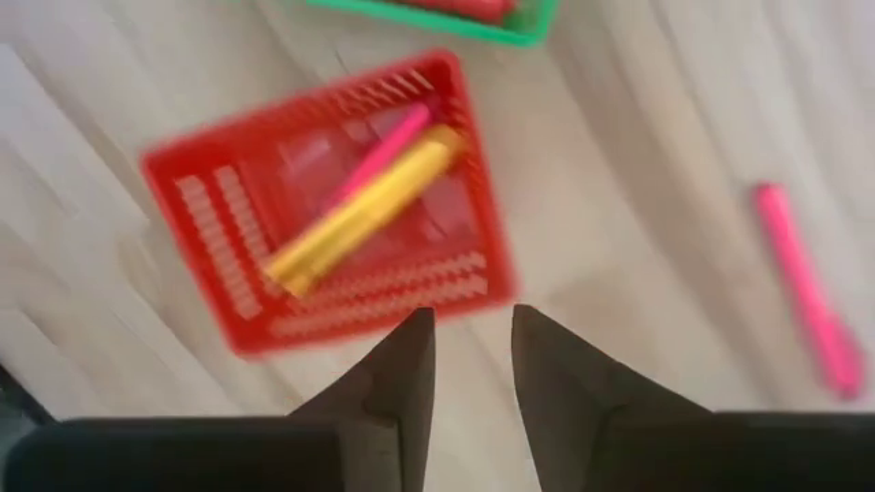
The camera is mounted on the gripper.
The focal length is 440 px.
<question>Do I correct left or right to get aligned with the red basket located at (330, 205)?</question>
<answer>Left for the red basket located at (330, 205).</answer>
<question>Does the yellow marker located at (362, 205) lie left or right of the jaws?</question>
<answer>Left!</answer>
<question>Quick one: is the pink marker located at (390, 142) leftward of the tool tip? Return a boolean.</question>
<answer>true</answer>
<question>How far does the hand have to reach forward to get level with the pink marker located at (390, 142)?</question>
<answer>Close to 13.5 cm.</answer>
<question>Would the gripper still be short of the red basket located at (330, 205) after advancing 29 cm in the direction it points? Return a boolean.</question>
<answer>false</answer>
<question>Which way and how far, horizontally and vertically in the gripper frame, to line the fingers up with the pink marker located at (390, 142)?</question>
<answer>You'd move 3.3 cm to the left and 2.7 cm up.</answer>
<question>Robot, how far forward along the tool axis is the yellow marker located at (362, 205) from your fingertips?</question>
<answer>About 13.3 cm, forward only.</answer>
